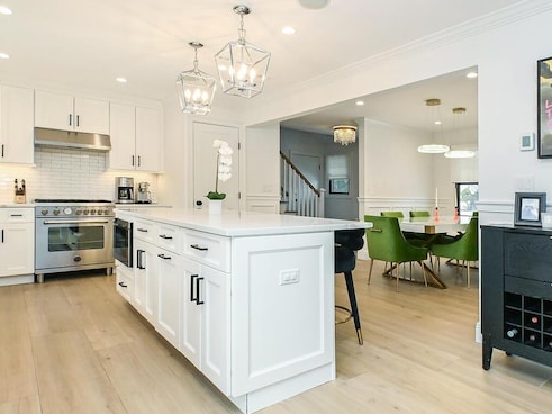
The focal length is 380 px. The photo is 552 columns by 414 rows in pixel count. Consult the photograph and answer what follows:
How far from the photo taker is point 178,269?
2303 mm

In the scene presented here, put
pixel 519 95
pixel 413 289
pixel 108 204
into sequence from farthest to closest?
pixel 108 204 > pixel 413 289 > pixel 519 95

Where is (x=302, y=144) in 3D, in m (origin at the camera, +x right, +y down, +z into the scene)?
(0.63, -1.40, 8.67)

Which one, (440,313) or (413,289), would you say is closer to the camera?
(440,313)

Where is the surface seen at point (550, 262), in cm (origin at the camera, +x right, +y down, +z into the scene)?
(147, 30, 194)

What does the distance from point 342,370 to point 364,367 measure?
15 cm

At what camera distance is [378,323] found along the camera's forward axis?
3.08m

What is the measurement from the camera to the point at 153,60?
4.06 metres

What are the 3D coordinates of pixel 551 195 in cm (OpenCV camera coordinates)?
(183, -8, 243)

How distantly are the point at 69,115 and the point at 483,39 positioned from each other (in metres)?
4.78

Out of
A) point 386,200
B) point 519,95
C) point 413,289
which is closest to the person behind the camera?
point 519,95

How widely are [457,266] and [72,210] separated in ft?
16.6

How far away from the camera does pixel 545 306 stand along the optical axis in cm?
202

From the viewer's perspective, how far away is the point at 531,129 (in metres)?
2.54

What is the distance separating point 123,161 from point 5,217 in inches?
60.7

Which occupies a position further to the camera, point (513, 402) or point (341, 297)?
point (341, 297)

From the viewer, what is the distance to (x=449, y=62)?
311 cm

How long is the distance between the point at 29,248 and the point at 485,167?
192 inches

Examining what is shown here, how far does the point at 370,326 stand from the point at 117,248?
2.33 m

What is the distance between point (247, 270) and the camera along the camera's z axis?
5.88ft

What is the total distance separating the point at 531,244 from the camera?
203cm

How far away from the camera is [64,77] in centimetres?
471

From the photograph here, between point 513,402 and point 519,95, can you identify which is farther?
point 519,95
